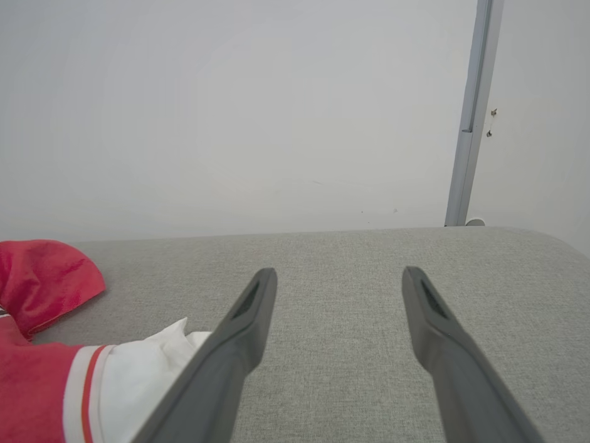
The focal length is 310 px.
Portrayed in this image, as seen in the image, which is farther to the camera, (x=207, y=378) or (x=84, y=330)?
(x=84, y=330)

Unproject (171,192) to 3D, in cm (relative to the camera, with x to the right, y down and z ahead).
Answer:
(-22.9, -5.2, 62.0)

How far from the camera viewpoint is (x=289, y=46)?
505 millimetres

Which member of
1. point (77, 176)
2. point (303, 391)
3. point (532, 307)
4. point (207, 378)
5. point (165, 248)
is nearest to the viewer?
point (207, 378)

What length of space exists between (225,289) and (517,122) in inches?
24.28

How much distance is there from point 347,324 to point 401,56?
0.438 metres

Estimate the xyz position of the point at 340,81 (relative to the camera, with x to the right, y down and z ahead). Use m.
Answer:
(0.076, -0.227, 0.518)

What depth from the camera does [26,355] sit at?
203 millimetres

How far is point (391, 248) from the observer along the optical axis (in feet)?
1.243

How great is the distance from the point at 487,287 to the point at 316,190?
36.3 centimetres

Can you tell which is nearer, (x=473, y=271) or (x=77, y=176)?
(x=473, y=271)

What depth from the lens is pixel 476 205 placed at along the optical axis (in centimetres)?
64.1

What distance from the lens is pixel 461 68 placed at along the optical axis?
0.489 meters

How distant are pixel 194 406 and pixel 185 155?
0.576m

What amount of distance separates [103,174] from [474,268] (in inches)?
25.01

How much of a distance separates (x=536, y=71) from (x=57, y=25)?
0.797m

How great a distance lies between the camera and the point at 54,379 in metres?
0.191

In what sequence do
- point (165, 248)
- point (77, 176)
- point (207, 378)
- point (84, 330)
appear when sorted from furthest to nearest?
point (77, 176), point (165, 248), point (84, 330), point (207, 378)

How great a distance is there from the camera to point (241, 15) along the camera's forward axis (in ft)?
1.623

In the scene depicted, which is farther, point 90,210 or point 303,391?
point 90,210

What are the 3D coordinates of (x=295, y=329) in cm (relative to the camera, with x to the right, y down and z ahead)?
(0.1, 9.4, 26.5)

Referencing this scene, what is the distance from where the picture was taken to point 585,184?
599 millimetres

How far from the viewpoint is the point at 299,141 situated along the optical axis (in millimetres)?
562
